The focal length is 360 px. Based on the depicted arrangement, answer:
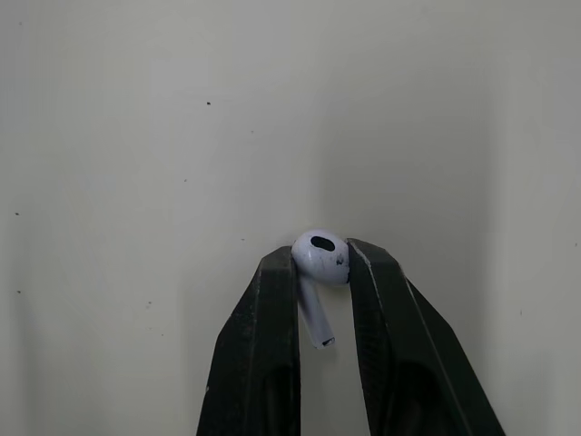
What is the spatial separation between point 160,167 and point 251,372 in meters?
0.061

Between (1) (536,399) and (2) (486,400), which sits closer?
(2) (486,400)

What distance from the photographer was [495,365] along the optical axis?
0.104 m

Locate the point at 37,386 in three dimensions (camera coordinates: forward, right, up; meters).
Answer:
(0.104, -0.075, -0.049)

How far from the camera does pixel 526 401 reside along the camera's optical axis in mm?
103

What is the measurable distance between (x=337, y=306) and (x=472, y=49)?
0.255 feet

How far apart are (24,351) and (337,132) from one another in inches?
4.35

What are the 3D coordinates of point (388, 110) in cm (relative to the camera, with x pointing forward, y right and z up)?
(9.5, 2.6, 3.0)

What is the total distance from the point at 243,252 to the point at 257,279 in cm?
2.3

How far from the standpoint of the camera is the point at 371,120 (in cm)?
9.6

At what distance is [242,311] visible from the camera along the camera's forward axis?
0.072 m

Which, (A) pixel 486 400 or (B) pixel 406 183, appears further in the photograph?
(B) pixel 406 183

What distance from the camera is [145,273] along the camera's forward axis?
0.100m

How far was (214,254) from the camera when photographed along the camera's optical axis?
10.0 centimetres

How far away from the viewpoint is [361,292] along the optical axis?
0.080 m

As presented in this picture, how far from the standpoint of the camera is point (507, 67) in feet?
0.309

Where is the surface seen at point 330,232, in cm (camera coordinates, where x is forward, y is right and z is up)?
(9.7, 1.1, -0.3)

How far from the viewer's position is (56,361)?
0.338ft

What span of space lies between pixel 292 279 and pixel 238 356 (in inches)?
0.78

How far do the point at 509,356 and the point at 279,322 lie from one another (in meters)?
0.079

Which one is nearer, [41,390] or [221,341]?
[221,341]
